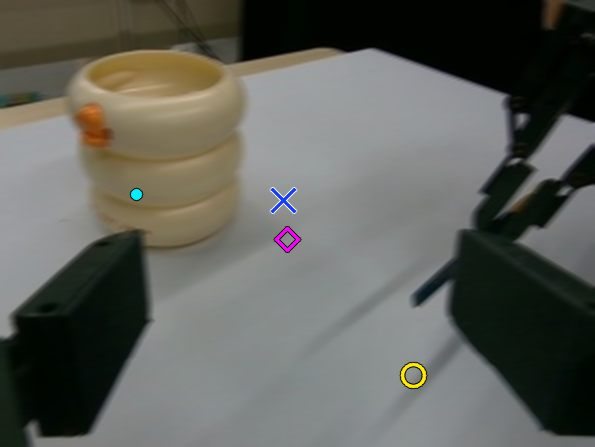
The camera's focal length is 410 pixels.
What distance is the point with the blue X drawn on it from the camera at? 32.0 cm
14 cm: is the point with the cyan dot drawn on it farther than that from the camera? yes
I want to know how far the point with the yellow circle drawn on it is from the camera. 21.4 cm
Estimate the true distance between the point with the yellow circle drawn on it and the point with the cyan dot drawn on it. 18.0 cm
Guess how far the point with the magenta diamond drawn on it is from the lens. 28.5 cm
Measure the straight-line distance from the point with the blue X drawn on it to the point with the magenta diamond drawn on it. 4.6 cm
